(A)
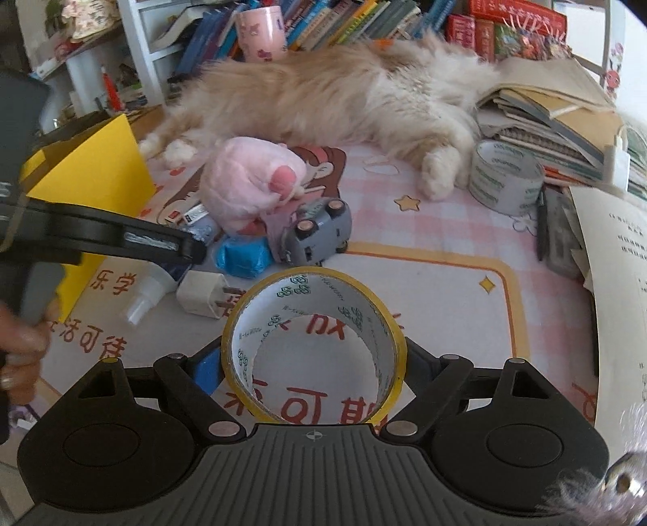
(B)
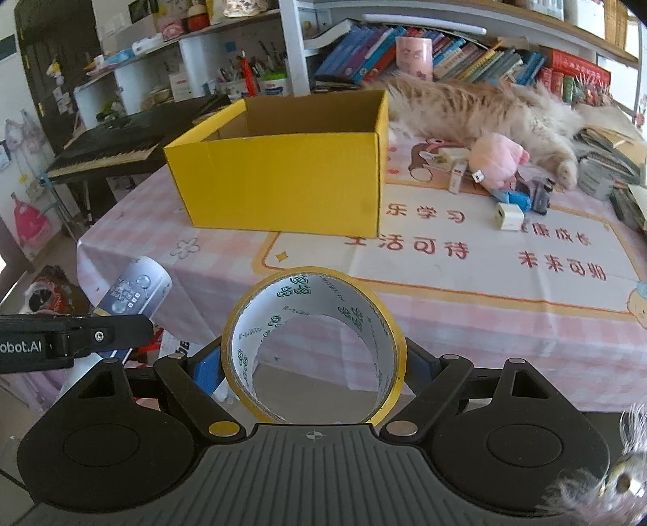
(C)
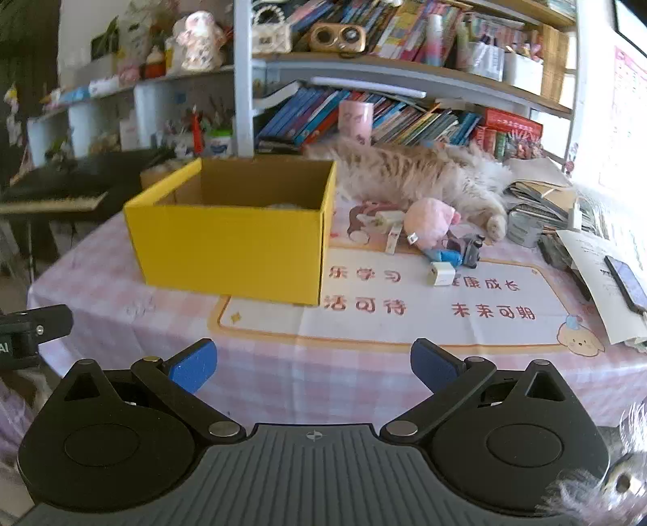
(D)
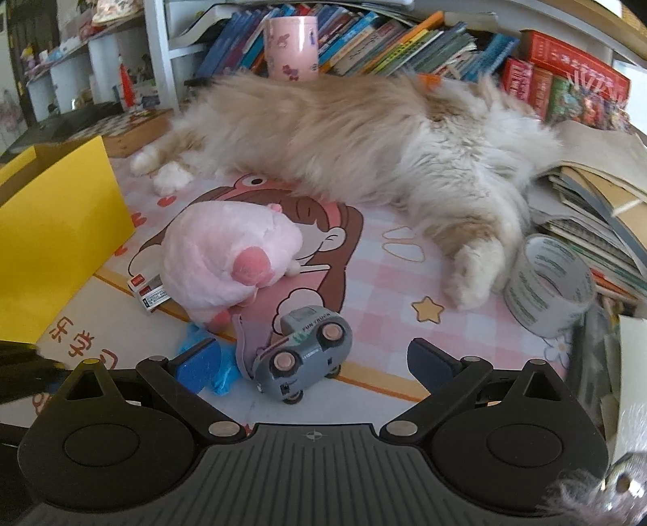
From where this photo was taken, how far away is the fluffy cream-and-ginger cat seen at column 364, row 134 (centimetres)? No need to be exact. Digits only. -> 26
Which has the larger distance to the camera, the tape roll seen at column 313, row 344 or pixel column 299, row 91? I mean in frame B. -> pixel column 299, row 91
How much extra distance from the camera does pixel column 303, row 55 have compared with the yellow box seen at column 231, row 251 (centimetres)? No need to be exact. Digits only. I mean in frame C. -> 30
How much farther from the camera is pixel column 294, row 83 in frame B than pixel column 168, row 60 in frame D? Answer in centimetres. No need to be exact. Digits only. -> 22
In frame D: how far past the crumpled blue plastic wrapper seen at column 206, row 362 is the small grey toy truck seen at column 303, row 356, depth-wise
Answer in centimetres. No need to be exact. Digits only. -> 4
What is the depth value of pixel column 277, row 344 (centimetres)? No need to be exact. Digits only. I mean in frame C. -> 30
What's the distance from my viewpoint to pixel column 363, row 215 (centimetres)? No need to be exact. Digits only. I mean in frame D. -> 30
